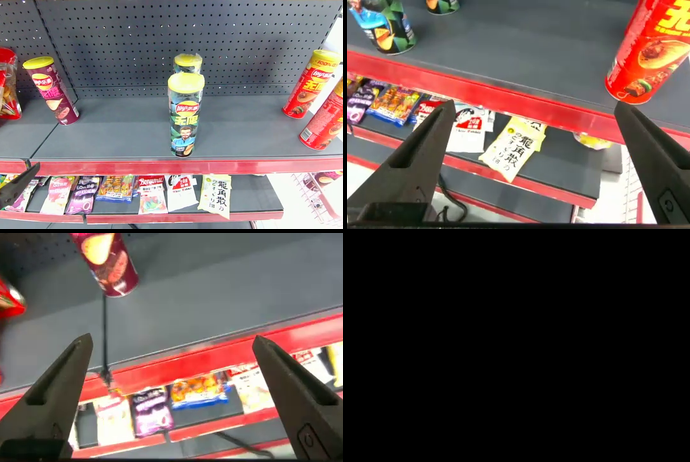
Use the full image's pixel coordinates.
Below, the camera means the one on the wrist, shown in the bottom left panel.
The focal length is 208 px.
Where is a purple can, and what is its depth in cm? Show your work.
Location: (108, 262)
Edges: (89, 268), (126, 248)
Span in the image = √((126 − 89)² + (268 − 248)²) = 42 px
Real span ≈ 6.0 cm
Distance = focal length × real span ÷ span in the image = 208 × 6.0 ÷ 42 = 29.7 cm
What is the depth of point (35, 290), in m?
0.400
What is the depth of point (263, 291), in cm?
27.5
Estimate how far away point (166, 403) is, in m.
0.623
